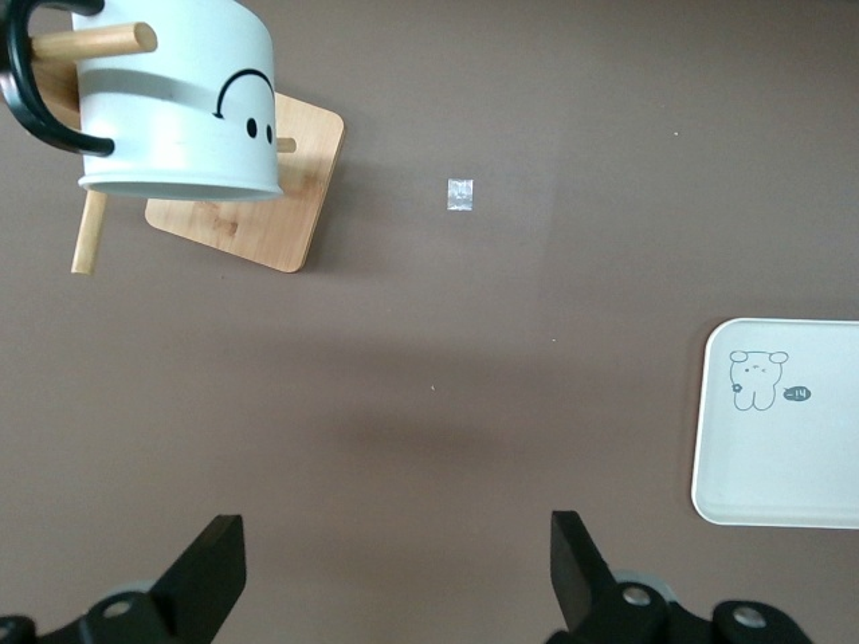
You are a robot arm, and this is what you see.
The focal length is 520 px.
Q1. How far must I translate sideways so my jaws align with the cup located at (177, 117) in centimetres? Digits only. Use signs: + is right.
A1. -10.1

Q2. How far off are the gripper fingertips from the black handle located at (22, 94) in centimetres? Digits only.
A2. 21.0

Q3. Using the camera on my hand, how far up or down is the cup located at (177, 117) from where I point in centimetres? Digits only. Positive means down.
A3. -14.8

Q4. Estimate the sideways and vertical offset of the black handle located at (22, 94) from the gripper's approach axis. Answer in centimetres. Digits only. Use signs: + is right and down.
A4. (-14.4, -14.7)

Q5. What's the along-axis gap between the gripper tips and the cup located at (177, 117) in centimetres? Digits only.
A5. 7.4

